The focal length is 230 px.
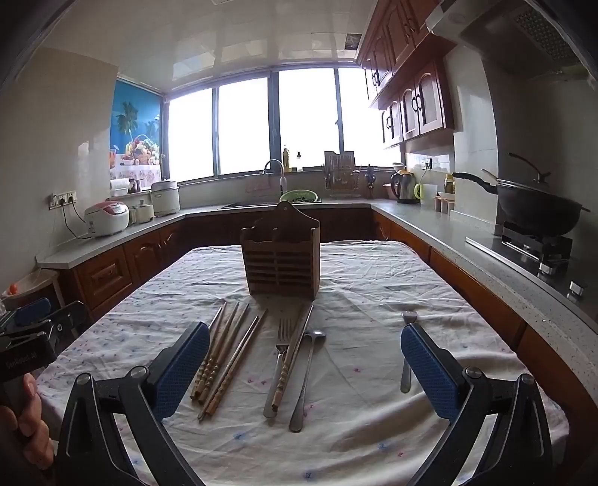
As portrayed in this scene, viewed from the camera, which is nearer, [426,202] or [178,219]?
[426,202]

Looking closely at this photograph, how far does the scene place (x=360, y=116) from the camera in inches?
79.42

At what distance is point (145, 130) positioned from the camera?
5.739ft

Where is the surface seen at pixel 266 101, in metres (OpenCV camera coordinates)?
(-0.401, -1.650, 2.019)

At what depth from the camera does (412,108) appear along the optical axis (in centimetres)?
116.7

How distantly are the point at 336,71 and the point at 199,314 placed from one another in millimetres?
2584

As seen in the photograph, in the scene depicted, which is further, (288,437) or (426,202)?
(426,202)

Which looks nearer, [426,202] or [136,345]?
[136,345]

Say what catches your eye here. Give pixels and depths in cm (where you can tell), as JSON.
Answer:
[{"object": "brown wooden utensil holder", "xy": [281, 258], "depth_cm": 43.8}, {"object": "metal fork", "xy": [279, 363], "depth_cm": 28.5}, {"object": "wok", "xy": [538, 211]}, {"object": "spoon", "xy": [307, 378], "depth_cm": 25.7}, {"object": "cloth-covered table", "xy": [374, 284], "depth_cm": 49.1}]

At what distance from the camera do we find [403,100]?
1251 mm

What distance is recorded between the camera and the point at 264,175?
6.760 feet

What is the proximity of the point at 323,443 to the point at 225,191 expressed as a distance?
229.4 cm

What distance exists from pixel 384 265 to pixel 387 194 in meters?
1.563

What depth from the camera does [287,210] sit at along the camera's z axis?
0.474 m

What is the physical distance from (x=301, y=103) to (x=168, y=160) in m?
1.654

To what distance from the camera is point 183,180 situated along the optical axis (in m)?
2.289

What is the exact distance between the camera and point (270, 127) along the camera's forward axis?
210.0 cm

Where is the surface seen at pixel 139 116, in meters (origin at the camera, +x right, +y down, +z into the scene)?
(-1.716, -1.459, 1.594)
